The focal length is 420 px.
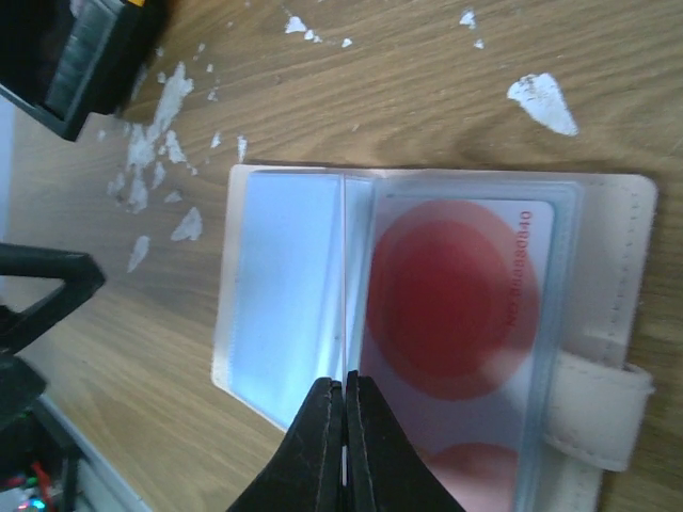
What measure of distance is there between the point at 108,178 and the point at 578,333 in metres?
0.330

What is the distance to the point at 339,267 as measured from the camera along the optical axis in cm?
14.1

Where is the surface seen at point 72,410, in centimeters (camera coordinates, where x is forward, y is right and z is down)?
(35.1, -23.0, 13.0)

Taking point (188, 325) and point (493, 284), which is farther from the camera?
point (188, 325)

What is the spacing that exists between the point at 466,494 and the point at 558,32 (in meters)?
0.121

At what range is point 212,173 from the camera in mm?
216

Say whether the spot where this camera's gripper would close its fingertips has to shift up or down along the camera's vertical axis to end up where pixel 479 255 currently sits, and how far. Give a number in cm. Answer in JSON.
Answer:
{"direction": "up", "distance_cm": 3.3}

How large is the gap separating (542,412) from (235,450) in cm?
14.7

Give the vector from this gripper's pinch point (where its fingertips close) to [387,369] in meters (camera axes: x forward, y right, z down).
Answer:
(0.028, 0.013, 0.000)

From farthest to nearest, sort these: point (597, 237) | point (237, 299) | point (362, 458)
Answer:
point (237, 299) → point (597, 237) → point (362, 458)

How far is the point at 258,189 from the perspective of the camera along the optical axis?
17.7cm

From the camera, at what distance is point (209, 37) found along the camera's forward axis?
0.224m

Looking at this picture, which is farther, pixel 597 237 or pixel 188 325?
pixel 188 325

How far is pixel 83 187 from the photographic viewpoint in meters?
0.353

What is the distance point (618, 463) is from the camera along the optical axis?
89 mm

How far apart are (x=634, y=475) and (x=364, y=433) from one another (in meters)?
0.070

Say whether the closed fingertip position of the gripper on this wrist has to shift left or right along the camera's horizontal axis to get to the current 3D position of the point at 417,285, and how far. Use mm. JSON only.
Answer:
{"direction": "right", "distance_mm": 21}

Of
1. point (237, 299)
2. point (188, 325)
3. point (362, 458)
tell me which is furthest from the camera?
point (188, 325)

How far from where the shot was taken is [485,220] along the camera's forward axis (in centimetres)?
10.6

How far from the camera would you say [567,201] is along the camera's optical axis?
9.7 cm

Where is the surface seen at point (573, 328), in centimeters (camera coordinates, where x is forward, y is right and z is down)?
(9.7, 5.4, 1.6)

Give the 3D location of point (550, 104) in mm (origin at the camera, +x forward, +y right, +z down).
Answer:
(108, 54, -40)

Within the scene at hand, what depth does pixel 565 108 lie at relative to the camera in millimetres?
106

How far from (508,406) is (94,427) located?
12.93 inches

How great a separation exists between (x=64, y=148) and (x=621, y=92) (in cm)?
45.2

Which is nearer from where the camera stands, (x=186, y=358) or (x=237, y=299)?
(x=237, y=299)

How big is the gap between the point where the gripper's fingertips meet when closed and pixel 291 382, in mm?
67
